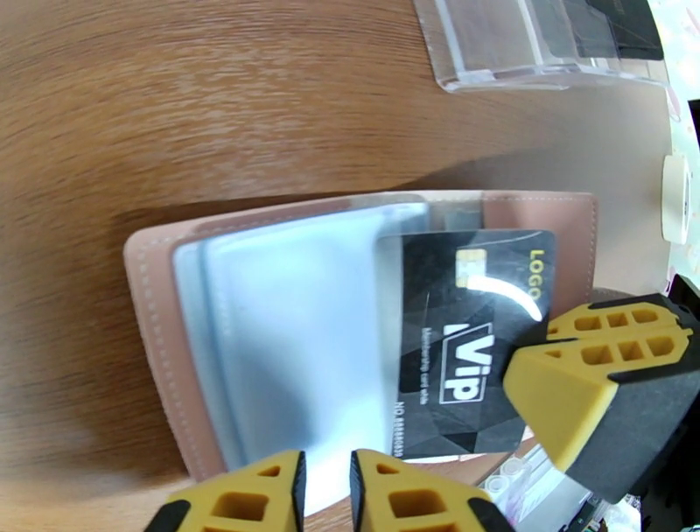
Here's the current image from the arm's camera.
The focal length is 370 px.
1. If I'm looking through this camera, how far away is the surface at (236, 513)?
6.6 centimeters
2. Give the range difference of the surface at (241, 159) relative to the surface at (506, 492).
-9.0 centimeters
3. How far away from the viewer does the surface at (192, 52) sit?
6.8 centimeters
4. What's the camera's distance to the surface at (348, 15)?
8.3 centimeters
